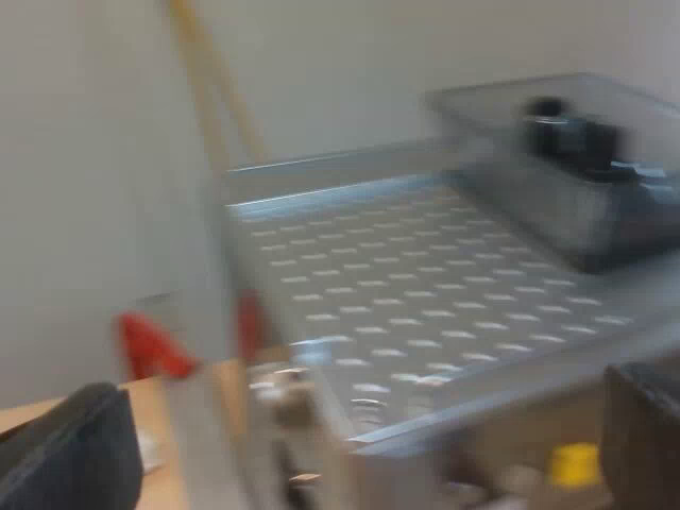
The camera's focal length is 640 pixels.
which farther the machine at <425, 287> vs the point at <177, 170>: The point at <177, 170>.
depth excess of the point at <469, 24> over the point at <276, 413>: 338 mm.
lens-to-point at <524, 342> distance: 287 mm.
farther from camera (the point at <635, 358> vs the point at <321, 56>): The point at <321, 56>.
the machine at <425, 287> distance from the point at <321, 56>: 372 mm.
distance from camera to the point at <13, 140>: 580 mm.
